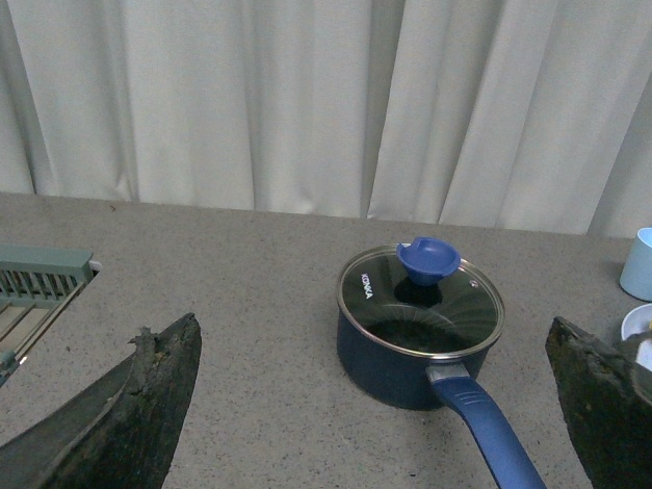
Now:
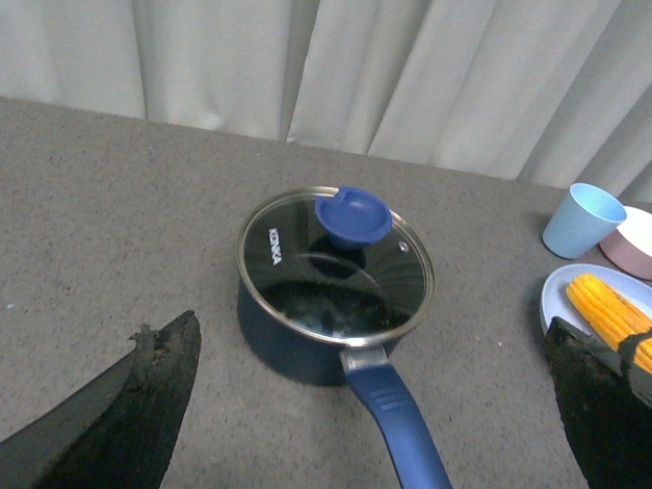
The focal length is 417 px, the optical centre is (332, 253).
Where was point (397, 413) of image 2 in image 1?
[479, 406]
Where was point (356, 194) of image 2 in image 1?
[429, 241]
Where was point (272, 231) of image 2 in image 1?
[364, 275]
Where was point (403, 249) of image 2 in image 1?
[474, 285]
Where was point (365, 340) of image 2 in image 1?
[447, 355]
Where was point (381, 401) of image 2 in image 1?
[464, 399]
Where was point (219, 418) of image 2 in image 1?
[328, 432]
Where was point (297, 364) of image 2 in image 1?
[391, 384]
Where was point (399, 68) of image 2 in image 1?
[459, 148]
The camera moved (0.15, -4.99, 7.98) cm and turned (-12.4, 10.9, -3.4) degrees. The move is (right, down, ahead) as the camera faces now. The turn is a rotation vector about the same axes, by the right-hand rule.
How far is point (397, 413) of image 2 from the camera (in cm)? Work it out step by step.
In image 1: (479, 406)
Lens distortion: small
Without the rotation = (479, 406) rotated by (12.4, -10.9, 3.4) degrees = (383, 311)
Parallax in y = 311 - 413 = -102 px
Pixels from centre = 311 - 253 = 58 px
Depth = (focal length * move down - pixels from centre * move ahead) / parallax = (417 * (-4.99) - 58 * 7.98) / (-102) = (-2080.83 - 462.84) / (-102) = -2543.67 / (-102) = 24.9 cm
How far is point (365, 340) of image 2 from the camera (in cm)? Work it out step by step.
In image 1: (447, 355)
Lens distortion: small
Without the rotation = (447, 355) rotated by (12.4, -10.9, 3.4) degrees = (359, 265)
Parallax in y = 265 - 340 = -75 px
Pixels from centre = 265 - 253 = 12 px
Depth = (focal length * move down - pixels from centre * move ahead) / parallax = (417 * (-4.99) - 12 * 7.98) / (-75) = (-2080.83 - 95.76) / (-75) = -2176.59 / (-75) = 29.0 cm
